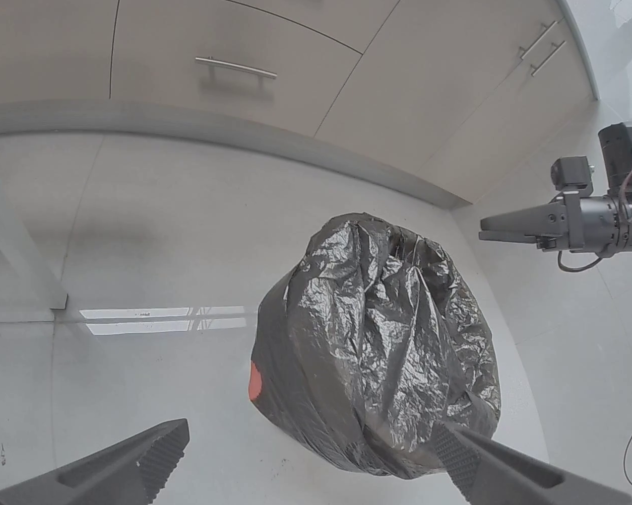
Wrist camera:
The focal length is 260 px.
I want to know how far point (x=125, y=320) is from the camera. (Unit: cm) 30 centimeters
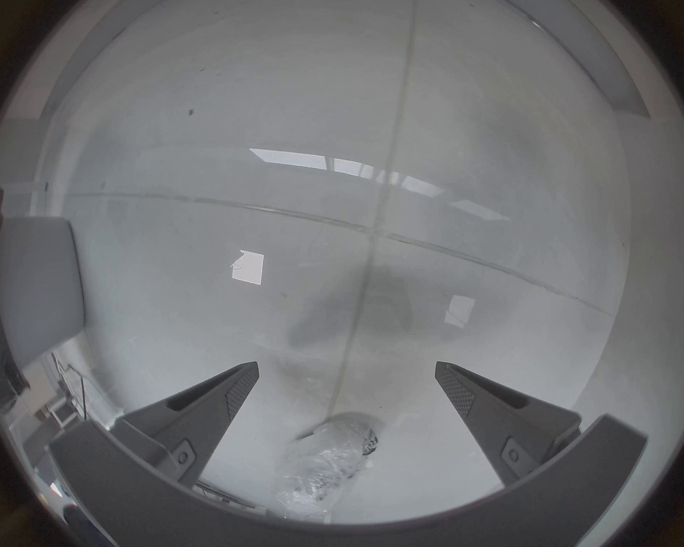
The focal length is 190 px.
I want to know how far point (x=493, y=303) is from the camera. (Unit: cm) 12 centimeters
